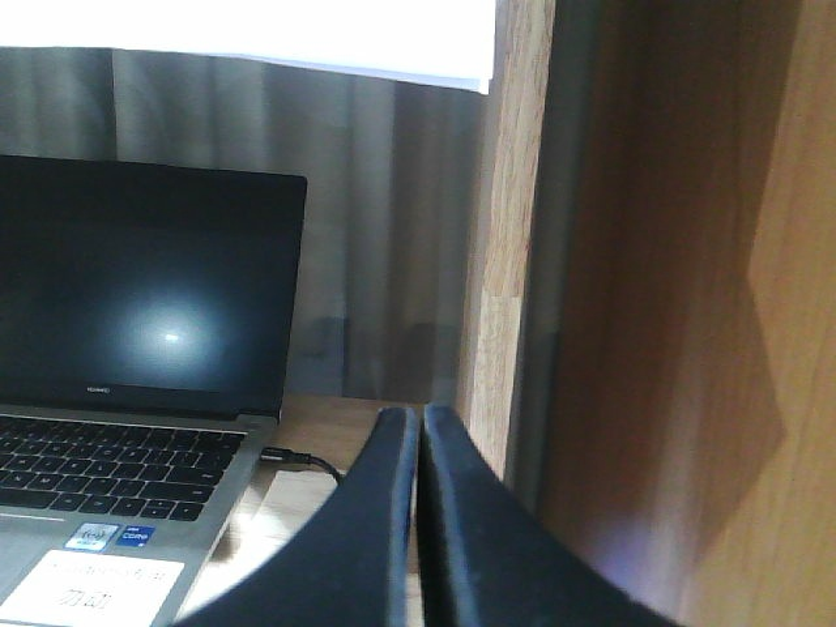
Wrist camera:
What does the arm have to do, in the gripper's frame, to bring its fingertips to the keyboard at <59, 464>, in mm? 245mm to the left, 204mm down, 282mm forward
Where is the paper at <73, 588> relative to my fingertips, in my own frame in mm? 180mm to the left, 200mm down, 167mm forward
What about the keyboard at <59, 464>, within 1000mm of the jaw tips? yes
